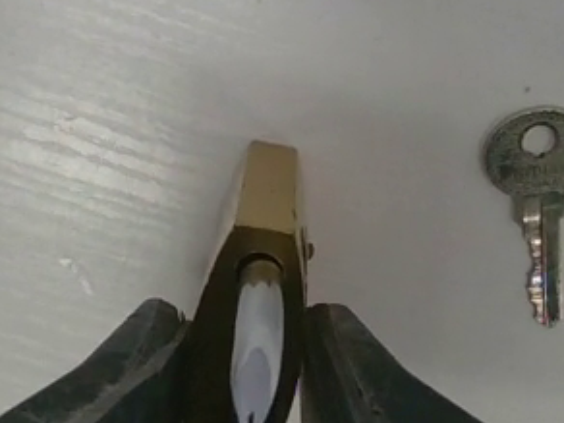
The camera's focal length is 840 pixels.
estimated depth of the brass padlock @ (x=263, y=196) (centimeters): 13.0
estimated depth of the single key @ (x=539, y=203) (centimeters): 15.6
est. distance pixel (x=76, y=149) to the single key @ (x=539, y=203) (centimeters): 8.7
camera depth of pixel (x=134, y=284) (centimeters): 16.7
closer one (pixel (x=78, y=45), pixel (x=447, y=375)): pixel (x=78, y=45)
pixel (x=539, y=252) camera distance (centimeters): 16.0
